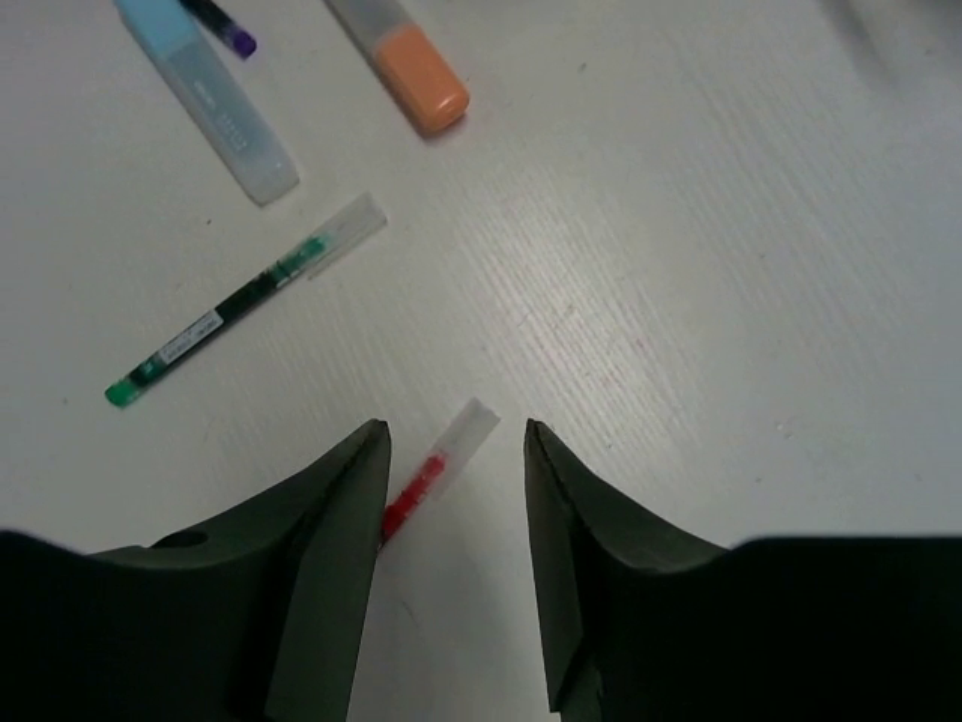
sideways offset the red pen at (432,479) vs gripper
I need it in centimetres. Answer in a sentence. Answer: The left-right offset of the red pen at (432,479) with respect to the end effector is 1.5 centimeters to the left.
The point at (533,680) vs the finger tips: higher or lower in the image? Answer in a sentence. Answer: In the image, the point at (533,680) appears lower than the finger tips.
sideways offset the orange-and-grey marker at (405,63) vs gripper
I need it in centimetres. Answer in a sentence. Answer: The left-right offset of the orange-and-grey marker at (405,63) with respect to the end effector is 2.8 centimeters to the left.
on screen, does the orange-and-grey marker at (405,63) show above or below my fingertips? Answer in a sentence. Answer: In the shot, the orange-and-grey marker at (405,63) is above the fingertips.
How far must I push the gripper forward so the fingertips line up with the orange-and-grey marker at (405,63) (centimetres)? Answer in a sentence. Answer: The forward offset of the orange-and-grey marker at (405,63) from the gripper's fingertips along the tool axis is 17.8 centimeters.
